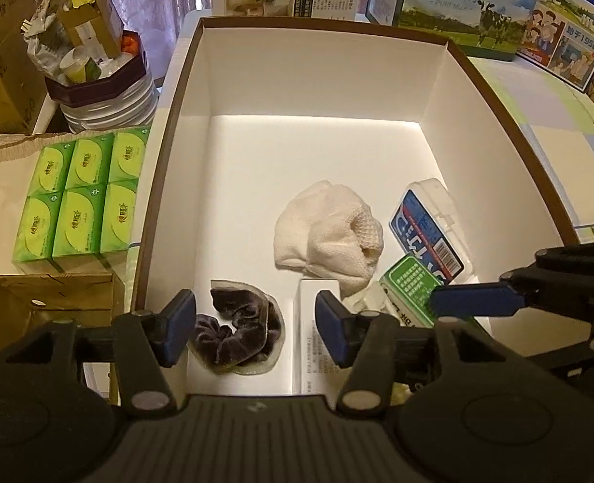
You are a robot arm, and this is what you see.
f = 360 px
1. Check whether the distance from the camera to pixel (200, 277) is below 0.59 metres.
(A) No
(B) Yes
(B)
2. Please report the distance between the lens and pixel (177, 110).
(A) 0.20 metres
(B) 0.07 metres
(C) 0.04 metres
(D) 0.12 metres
(A)
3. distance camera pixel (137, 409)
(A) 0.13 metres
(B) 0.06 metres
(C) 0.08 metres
(B)
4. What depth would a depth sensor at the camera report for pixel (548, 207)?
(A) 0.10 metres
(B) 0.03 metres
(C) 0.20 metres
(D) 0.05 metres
(C)
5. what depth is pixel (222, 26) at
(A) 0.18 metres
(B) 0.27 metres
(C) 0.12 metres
(B)
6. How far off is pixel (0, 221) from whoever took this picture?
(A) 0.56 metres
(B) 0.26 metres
(A)
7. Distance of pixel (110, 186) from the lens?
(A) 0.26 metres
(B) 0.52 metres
(B)
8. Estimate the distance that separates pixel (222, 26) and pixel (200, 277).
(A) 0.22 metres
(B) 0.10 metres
(A)
